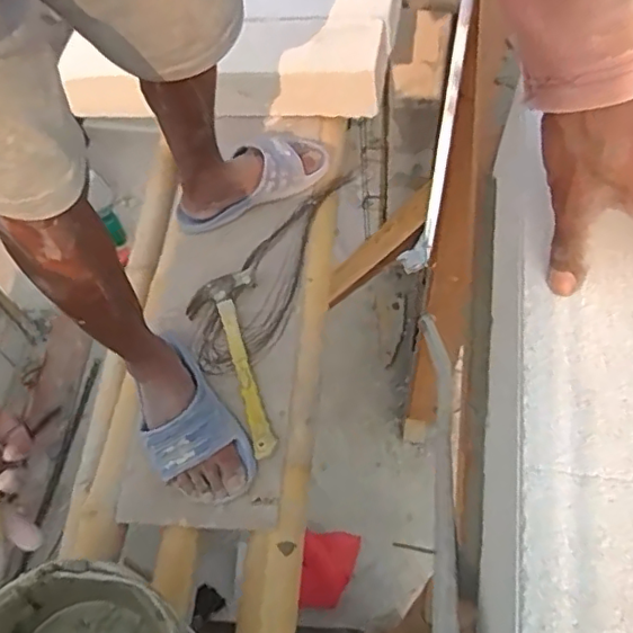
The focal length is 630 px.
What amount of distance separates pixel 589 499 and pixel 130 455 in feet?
2.303

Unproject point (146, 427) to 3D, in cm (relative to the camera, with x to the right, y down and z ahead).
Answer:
(-22.6, 14.8, 84.2)

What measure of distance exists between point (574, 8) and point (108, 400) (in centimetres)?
89.8

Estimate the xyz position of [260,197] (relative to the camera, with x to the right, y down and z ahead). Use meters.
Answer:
(-0.089, -0.190, 1.010)

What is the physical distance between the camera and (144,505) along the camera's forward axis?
0.820m

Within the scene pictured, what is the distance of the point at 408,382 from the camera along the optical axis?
2.563m

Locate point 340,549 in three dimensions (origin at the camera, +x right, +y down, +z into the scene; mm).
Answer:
(91, 869, 2364)

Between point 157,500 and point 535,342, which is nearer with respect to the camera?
point 535,342

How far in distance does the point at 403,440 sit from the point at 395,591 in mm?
555

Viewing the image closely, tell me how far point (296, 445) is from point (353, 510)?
173.5cm

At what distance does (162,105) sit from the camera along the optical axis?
29.41 inches

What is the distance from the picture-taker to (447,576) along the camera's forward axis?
0.436 metres

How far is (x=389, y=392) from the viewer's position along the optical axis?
2605mm

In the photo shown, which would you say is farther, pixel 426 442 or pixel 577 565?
pixel 426 442

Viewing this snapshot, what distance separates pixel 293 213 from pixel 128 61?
429 mm

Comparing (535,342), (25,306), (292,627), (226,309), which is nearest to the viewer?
(535,342)

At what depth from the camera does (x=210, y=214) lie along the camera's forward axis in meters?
1.015

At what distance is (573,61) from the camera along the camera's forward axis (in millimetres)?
309

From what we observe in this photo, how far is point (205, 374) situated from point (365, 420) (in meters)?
1.807

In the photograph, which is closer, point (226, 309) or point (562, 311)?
point (562, 311)

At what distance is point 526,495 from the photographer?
0.338 m

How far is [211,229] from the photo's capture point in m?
1.016

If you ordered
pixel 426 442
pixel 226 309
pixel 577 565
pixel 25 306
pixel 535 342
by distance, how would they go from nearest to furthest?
pixel 577 565 → pixel 535 342 → pixel 226 309 → pixel 426 442 → pixel 25 306
